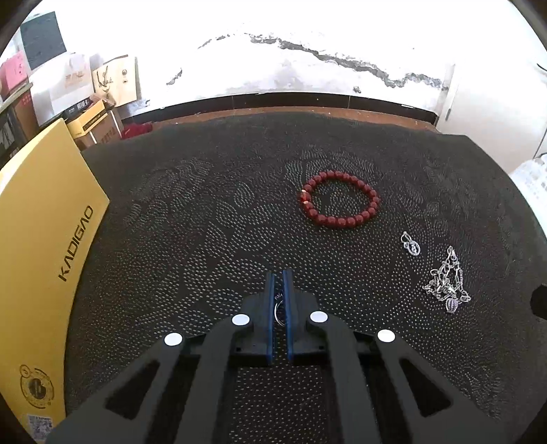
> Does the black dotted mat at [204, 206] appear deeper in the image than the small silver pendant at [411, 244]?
Yep.
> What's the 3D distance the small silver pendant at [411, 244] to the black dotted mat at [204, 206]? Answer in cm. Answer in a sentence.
A string stretched from the small silver pendant at [411, 244] to the black dotted mat at [204, 206] would measure 17.2 cm.
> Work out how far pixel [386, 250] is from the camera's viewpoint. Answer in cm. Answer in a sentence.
From the viewpoint of this photo, pixel [386, 250] is 14.3 cm away.
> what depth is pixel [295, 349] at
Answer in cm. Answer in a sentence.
The estimated depth of pixel [295, 349] from the camera is 6.6 cm.
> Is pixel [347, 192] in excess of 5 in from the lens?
Yep.
